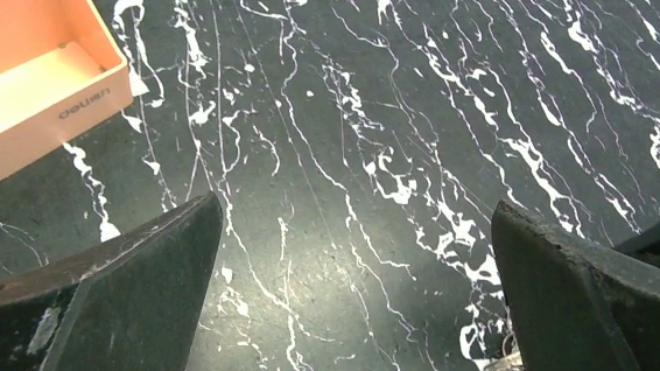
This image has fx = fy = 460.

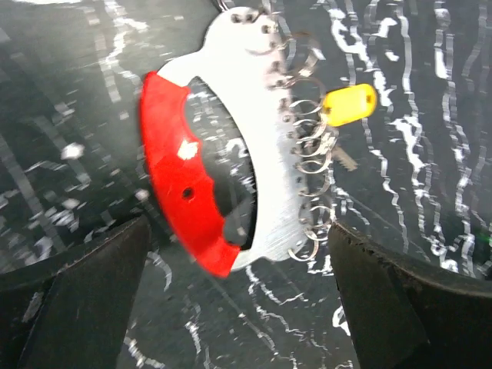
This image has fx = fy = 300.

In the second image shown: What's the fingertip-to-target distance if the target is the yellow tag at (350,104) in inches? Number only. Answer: 4.5
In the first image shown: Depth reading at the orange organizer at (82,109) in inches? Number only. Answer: 10.5
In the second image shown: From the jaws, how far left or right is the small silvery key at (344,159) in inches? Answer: 2.9 to the right
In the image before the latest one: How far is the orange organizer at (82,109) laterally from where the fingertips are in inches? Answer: 6.3 to the left
